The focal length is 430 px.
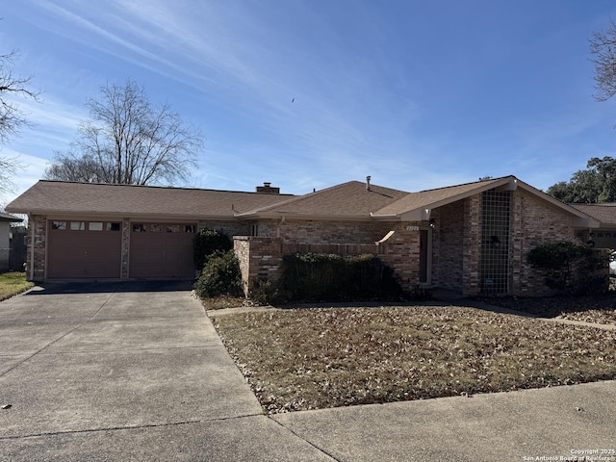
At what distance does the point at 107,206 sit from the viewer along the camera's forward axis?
16.4 m

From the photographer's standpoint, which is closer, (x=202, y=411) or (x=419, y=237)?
(x=202, y=411)

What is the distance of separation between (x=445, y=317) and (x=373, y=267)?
3.11 metres

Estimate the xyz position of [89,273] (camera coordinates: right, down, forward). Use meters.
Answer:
(-8.33, 1.63, 16.50)

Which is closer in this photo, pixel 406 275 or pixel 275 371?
pixel 275 371

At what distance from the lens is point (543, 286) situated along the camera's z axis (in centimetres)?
1421

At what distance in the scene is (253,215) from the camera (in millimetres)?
14773

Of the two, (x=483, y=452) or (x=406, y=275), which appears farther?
(x=406, y=275)

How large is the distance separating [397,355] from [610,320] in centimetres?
657

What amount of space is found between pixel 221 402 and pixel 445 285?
38.4 ft

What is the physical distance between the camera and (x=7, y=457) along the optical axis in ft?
11.8

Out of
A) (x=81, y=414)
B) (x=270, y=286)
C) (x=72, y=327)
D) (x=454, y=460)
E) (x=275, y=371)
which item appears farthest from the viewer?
(x=270, y=286)

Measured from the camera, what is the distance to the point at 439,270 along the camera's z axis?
1537cm

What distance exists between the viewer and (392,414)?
464cm

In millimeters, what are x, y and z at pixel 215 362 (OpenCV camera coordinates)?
(-1380, 1953, 6449)

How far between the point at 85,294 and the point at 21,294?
1944mm

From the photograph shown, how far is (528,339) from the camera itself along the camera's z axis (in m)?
7.88

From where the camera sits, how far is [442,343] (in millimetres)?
7480

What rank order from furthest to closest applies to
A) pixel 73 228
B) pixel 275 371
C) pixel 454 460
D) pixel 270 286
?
pixel 73 228 → pixel 270 286 → pixel 275 371 → pixel 454 460

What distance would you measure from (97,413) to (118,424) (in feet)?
1.39

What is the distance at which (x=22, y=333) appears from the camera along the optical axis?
8227mm

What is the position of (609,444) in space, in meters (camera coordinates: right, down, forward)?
(2.78, 1.97, 4.00)

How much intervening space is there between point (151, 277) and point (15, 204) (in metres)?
5.24
